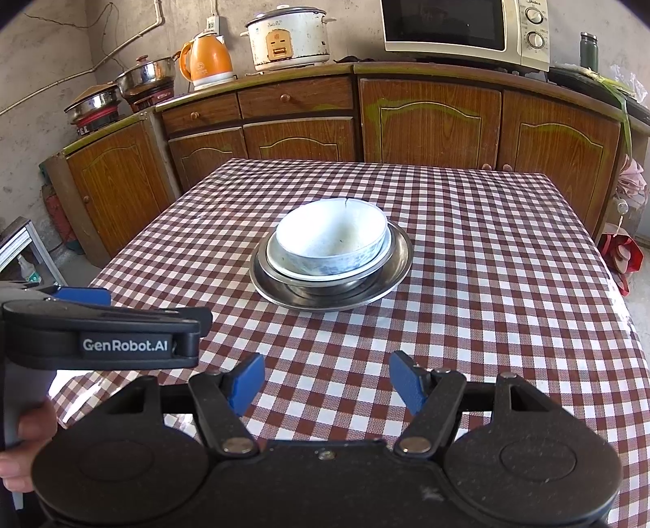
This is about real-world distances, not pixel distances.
straight-line distance the point at (226, 318) to the point at (213, 263)	4.9 inches
the point at (465, 161) depth (from camera)	26.8 inches
depth of the point at (226, 318)	14.2 inches
distance from camera to the point at (213, 263)	17.6 inches
the point at (184, 354) z-depth	5.1 inches
sensor-to-point at (323, 134) distance	31.0 inches
est. distance the point at (396, 167) to the point at (547, 200)	13.9 inches
the point at (396, 167) range from camera	25.8 inches
